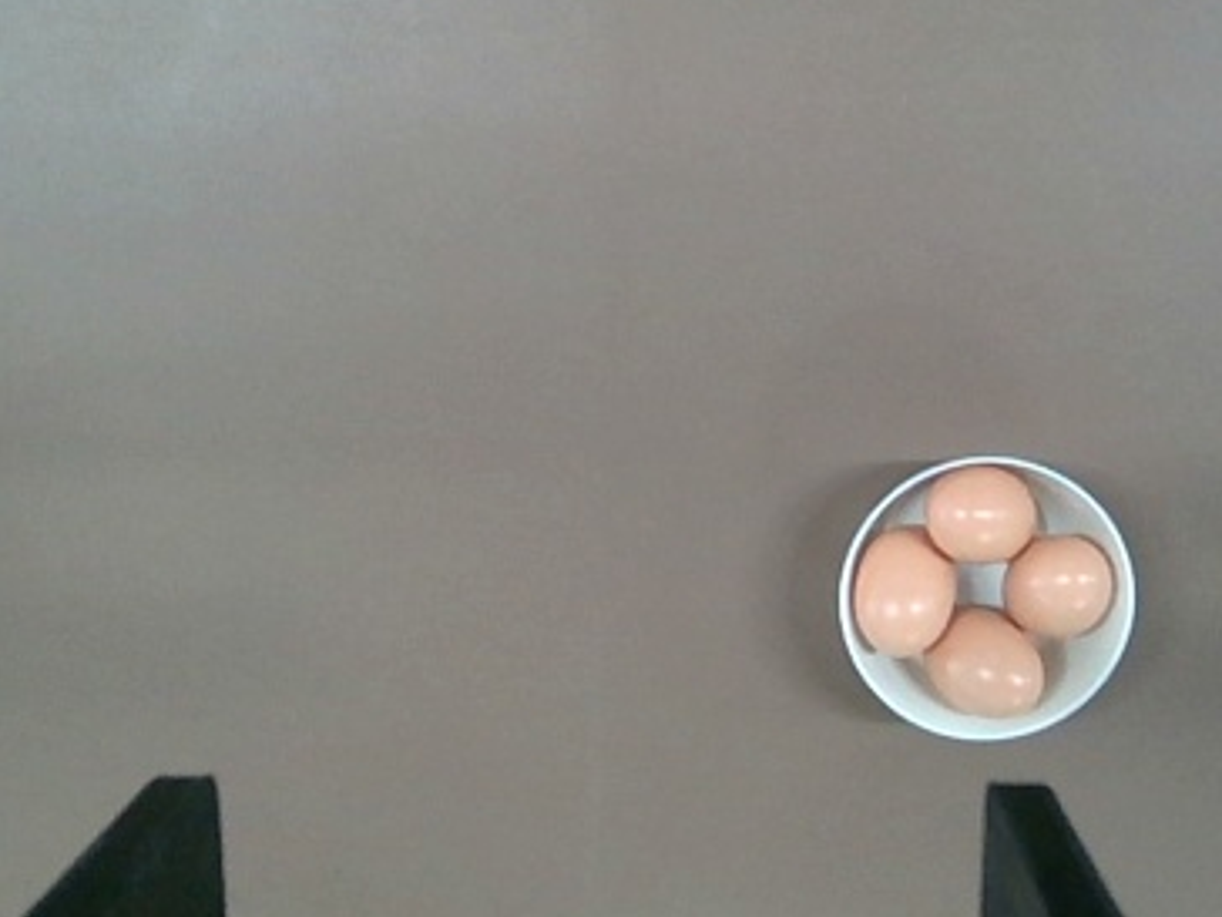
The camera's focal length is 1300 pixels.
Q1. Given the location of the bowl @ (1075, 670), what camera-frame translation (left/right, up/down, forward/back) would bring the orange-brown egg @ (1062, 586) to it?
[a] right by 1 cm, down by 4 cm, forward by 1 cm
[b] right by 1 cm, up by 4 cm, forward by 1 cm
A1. [a] right by 1 cm, down by 4 cm, forward by 1 cm

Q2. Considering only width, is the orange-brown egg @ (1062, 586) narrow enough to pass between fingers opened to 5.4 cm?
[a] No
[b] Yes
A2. [b] Yes

